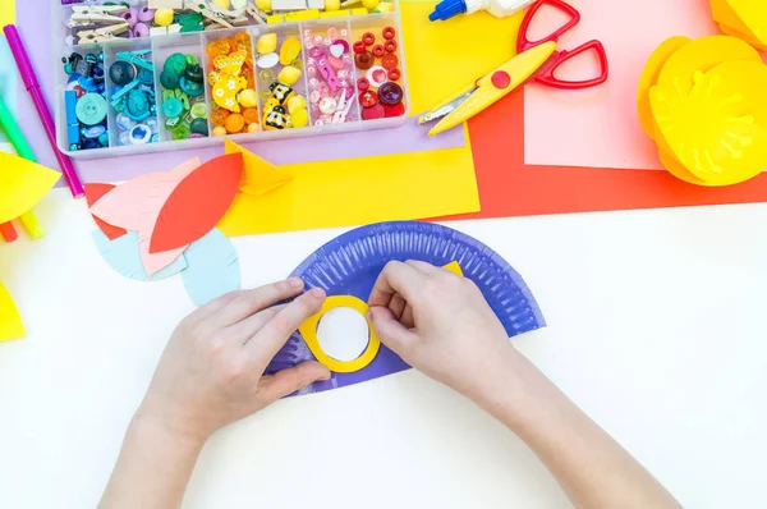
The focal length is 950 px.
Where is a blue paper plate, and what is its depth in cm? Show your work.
Location: (403, 244)
Edge pixels: (308, 288), (510, 267)
Size in the image = √((510 - 308)² + (288 - 267)²) = 203 px
Real size ≈ 13.7 cm
Distance = focal length × real size / size in the image = 950 × 13.7 / 203 = 64.1 cm
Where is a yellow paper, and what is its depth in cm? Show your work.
Location: (361, 193)
Edge pixels: (220, 221), (473, 175)
Size in the image = √((473 - 220)² + (221 - 175)²) = 257 px
Real size ≈ 17.8 cm
Distance = focal length × real size / size in the image = 950 × 17.8 / 257 = 65.8 cm
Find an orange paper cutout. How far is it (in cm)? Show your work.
Location: (197, 203)
Edge pixels: (152, 252), (242, 155)
Size in the image = √((242 - 152)² + (252 - 155)²) = 132 px
Real size ≈ 9.0 cm
Distance = focal length × real size / size in the image = 950 × 9.0 / 132 = 64.8 cm
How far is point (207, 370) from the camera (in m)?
0.576
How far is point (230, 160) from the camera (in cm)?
64.5
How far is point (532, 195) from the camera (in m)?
0.658
